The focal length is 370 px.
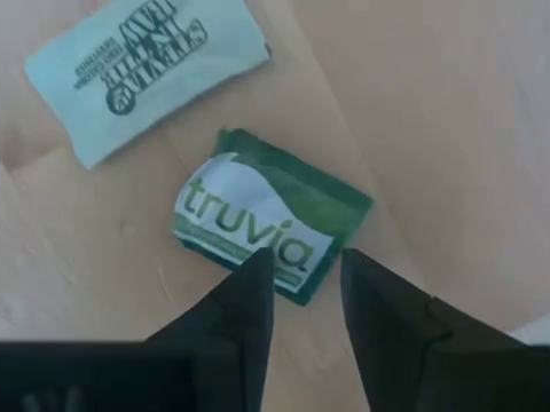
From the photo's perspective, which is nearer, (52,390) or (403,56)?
(52,390)

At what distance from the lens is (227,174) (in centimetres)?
10.2

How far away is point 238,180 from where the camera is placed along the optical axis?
0.334ft

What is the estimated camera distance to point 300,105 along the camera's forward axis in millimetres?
101

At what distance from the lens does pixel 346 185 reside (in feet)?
0.336

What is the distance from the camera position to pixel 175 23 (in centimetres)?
9.6

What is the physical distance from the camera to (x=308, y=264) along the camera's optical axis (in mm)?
105

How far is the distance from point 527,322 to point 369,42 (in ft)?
0.312

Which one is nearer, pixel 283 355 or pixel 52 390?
pixel 52 390

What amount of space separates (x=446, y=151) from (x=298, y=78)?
4.6cm

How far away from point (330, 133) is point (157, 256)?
2.44 inches

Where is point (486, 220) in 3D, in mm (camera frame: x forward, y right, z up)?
(106, 61, -4)

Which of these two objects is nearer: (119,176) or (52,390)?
(52,390)

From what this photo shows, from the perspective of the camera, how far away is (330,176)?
0.102 metres

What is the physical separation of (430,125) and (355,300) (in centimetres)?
5.2

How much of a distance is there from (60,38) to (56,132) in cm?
2.5

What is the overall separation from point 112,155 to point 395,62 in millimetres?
82

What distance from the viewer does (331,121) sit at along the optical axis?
102 millimetres

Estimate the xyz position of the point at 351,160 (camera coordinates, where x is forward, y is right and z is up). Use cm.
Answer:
(10.4, 2.1, 1.3)

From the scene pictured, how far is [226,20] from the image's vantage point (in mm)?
95

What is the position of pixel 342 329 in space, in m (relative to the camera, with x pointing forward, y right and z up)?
(0.114, 0.021, -0.038)
